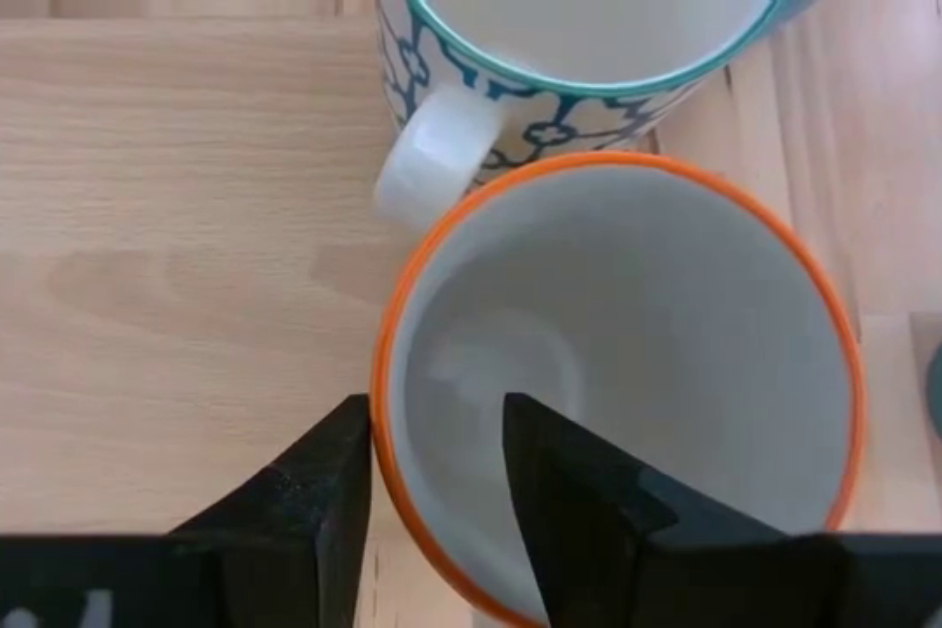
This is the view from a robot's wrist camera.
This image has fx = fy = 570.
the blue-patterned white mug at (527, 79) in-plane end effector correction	2 centimetres right; 6 centimetres up
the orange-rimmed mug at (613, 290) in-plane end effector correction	4 centimetres right; 2 centimetres up
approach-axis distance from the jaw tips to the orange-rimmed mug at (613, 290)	3 centimetres
